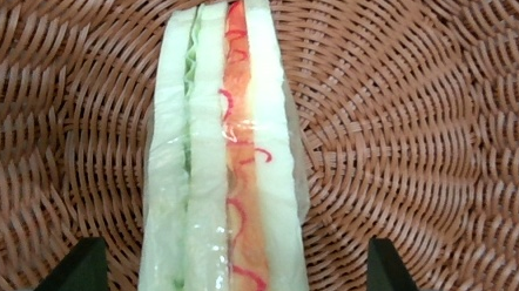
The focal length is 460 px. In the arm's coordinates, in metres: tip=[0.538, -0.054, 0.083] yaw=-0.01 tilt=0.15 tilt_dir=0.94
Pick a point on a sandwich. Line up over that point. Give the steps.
Sandwich: at (224, 178)
Where the gripper would land: (240, 248)
Gap right in the picture ≈ -0.005 m
Gap up in the picture ≈ 0.029 m
Picture right, in the arm's axes = (cos(yaw), sin(yaw)) = (cos(-0.01), sin(-0.01)) = (1.000, -0.010)
Picture up, in the arm's axes = (-sin(yaw), cos(yaw)) = (0.010, 1.000)
Move = gap right · picture right + gap up · picture up = -0.005 · (1.000, -0.010) + 0.029 · (0.010, 1.000) = (-0.005, 0.029) m
Target = tip + move = (0.538, -0.054) + (-0.005, 0.029) = (0.533, -0.025) m
Distance to move = √((-0.005)² + 0.029²) = 0.029 m
Lined up to begin with (within 0.02 m)? 0.029 ≥ 0.02, so no
